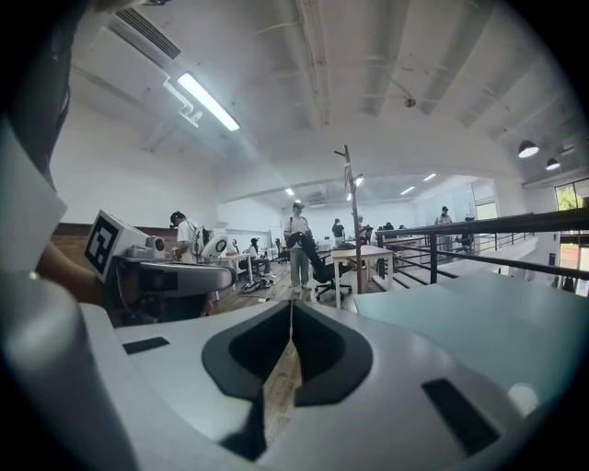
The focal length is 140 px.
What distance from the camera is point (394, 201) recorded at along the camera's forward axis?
4.888 m

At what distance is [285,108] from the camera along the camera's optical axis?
212.7 cm

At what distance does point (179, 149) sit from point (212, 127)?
0.883 m

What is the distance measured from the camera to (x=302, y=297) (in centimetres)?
232.0

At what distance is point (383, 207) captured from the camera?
16.326 ft

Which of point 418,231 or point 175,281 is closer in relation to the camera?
point 175,281

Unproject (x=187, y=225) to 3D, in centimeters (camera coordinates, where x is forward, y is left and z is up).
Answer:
(162.6, 145.0, 6.2)

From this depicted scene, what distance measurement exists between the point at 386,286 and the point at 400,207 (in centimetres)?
439.0

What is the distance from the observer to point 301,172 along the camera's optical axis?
2.857 metres

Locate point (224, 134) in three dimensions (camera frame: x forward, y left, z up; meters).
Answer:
(2.152, 1.309, 1.804)

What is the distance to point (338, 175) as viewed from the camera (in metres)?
2.696

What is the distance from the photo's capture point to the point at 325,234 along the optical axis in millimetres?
5620

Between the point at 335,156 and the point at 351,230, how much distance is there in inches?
134.58

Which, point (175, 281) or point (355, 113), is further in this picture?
point (355, 113)

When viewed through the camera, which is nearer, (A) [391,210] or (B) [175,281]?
(B) [175,281]

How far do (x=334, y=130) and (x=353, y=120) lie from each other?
0.532 meters

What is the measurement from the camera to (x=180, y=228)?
5.130 ft

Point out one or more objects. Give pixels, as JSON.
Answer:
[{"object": "container", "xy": [524, 397]}]
